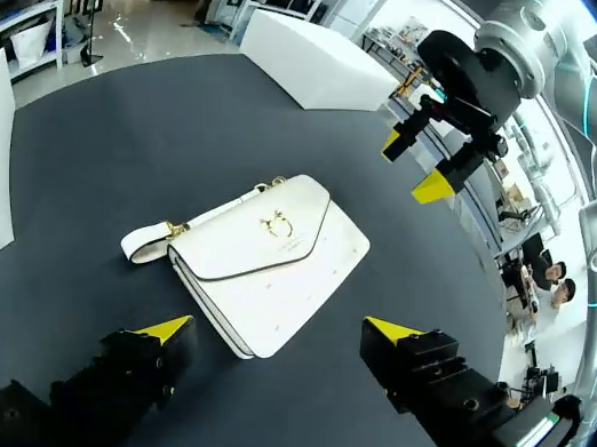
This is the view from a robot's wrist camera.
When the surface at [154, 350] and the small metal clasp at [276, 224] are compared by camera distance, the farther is the small metal clasp at [276, 224].
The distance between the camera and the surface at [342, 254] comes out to 28 centimetres.
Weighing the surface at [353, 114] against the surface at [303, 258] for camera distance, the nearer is the surface at [303, 258].
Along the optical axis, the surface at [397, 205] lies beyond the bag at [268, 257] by 29 centimetres.
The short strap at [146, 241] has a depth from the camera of 19 centimetres.
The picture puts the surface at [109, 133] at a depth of 26 centimetres.
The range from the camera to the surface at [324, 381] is 25 centimetres.
